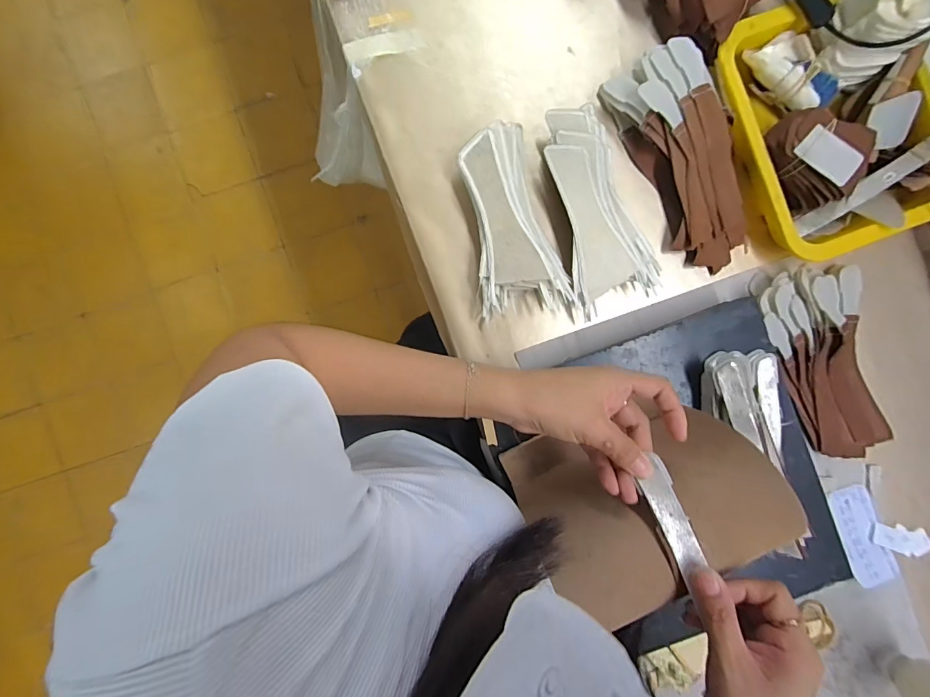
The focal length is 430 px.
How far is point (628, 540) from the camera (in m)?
0.312
